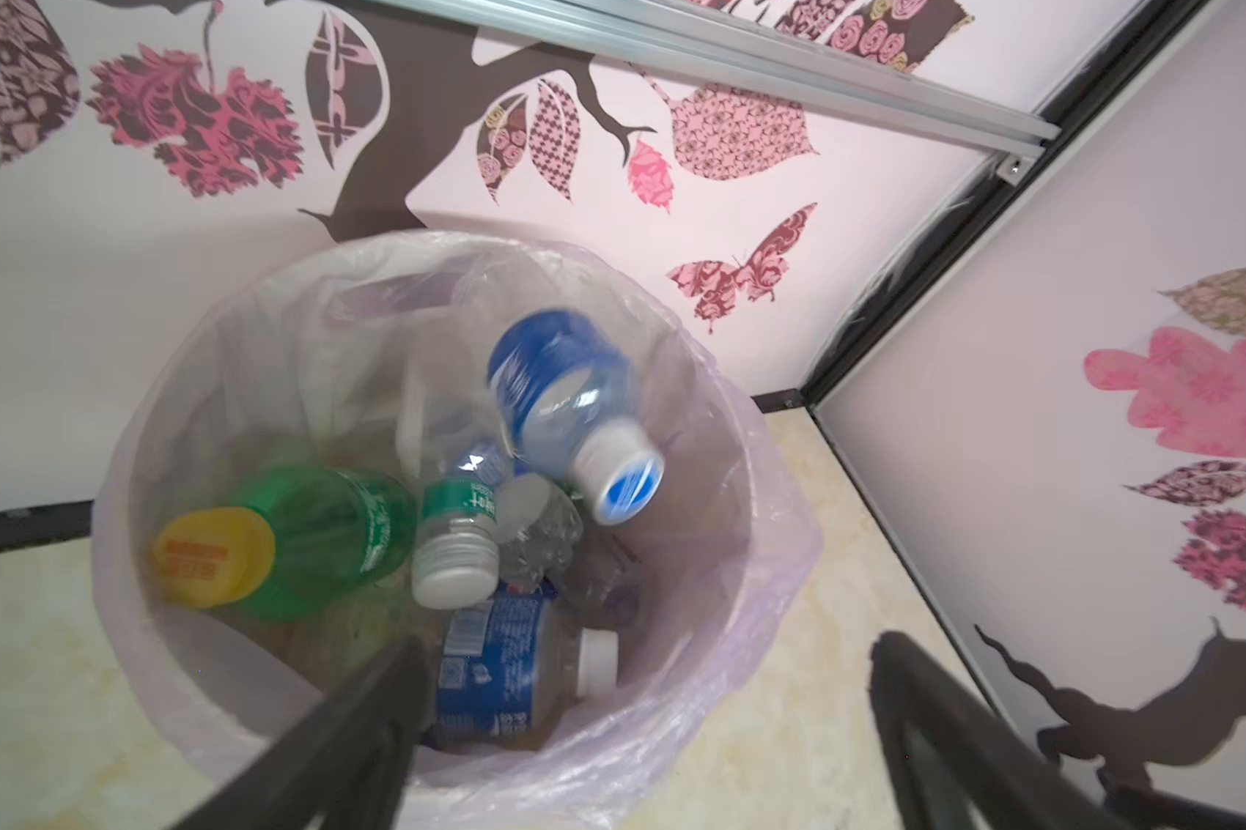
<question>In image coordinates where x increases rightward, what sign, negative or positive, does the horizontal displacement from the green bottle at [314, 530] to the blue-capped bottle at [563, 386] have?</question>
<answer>positive</answer>
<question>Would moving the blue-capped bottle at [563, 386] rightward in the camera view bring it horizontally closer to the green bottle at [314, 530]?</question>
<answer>no</answer>
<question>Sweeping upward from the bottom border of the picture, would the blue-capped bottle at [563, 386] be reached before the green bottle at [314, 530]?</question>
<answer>no</answer>
